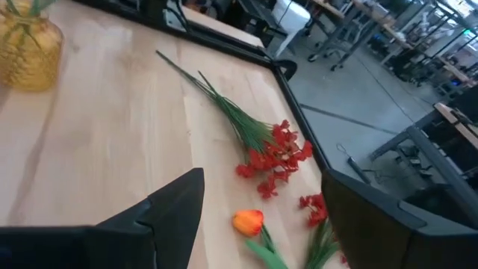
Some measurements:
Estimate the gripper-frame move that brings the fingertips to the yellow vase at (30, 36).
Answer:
25.0 centimetres left; 6.6 centimetres up; 19.9 centimetres forward
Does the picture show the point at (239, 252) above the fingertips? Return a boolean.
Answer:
False
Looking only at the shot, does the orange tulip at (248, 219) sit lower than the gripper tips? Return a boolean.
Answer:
True
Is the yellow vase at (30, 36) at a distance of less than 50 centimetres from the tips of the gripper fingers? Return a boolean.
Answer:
True
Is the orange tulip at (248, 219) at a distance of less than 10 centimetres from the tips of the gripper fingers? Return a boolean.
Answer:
False
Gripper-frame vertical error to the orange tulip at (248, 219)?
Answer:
16.9 centimetres down
